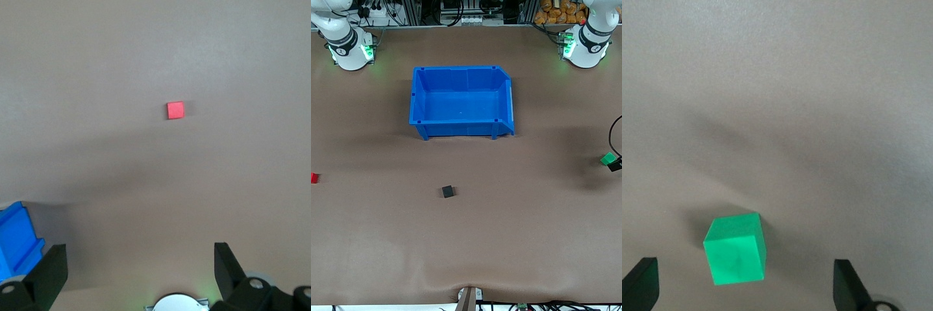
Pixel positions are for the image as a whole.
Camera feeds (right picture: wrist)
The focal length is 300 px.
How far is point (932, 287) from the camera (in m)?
0.225
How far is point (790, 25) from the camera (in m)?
0.186
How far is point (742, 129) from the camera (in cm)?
20.5
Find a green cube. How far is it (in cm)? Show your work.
Position in the image: (736, 249)
Edge pixels: (729, 216), (740, 282)
Apparent size = √((740 − 729)² + (282 − 216)²) = 67 px
True size ≈ 4.6 cm
Distance = focal length × true size / apparent size = 300 × 4.6 / 67 = 20.6 cm
